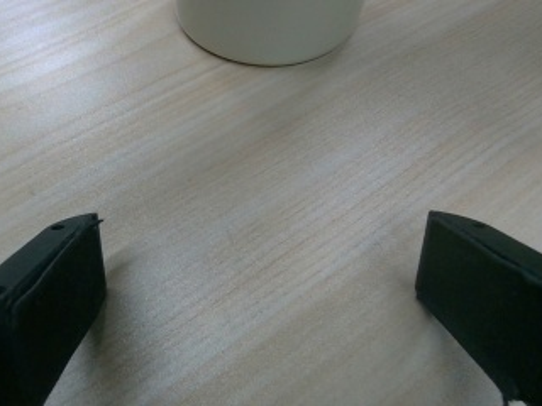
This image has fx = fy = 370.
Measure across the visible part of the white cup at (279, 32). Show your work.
Actual span ≈ 6.5 cm
Endpoints: (187, 32), (351, 32)
Apparent span = 351 - 187 = 164 px
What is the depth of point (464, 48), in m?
0.15
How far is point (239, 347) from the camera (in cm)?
9.4
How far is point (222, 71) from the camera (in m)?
0.14
